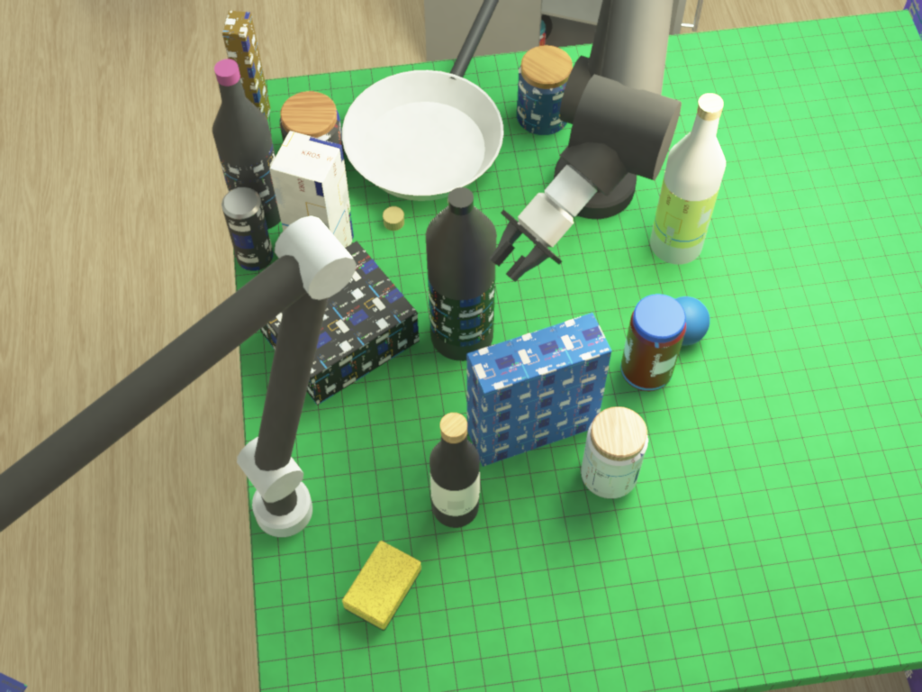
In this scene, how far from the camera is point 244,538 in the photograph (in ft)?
8.366

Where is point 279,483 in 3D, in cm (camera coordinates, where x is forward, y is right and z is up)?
(146.4, -21.2, -16.1)

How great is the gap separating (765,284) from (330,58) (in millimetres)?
1757

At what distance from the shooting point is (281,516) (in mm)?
1562

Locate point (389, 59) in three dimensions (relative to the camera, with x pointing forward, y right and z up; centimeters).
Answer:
(321.0, -18.4, 73.4)

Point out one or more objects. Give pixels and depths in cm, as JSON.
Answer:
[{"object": "bottle", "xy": [461, 277], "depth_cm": 153.5}, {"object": "can", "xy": [248, 228], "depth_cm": 169.9}]

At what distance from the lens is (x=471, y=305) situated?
159.4cm

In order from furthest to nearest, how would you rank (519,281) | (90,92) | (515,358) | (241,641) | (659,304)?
1. (90,92)
2. (241,641)
3. (519,281)
4. (659,304)
5. (515,358)

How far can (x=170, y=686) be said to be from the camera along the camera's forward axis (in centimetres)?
239.8

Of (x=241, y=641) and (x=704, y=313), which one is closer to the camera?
(x=704, y=313)

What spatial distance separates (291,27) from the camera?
3270 mm

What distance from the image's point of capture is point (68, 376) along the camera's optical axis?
9.003 feet

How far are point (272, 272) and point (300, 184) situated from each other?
0.453 m

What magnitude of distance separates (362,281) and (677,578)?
1.861 ft

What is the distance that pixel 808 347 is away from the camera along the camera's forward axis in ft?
5.652

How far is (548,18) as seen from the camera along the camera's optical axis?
10.634 ft

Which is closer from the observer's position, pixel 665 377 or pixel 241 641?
pixel 665 377

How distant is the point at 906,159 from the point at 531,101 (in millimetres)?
575
